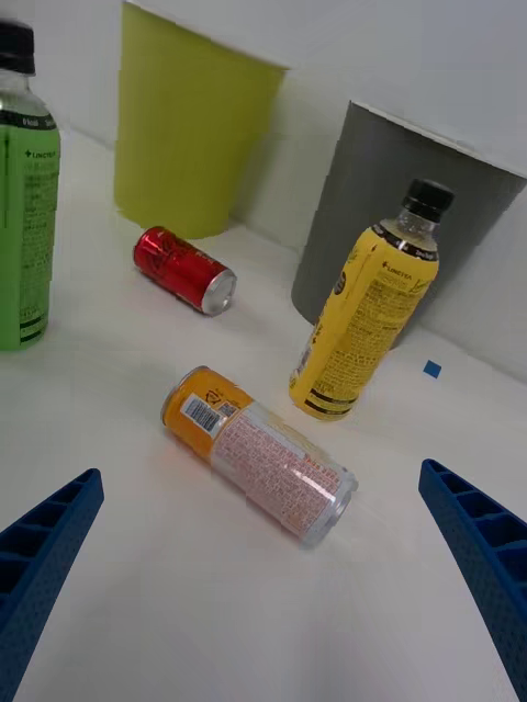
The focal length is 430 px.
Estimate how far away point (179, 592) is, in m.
0.231
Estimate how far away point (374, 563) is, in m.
0.287
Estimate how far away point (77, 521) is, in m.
0.121
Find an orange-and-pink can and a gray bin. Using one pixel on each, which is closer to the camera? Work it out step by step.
Orange-and-pink can: at (260, 454), depth ≈ 26.6 cm
Gray bin: at (372, 208), depth ≈ 41.6 cm
Depths: 26.6 < 41.6
Answer: orange-and-pink can
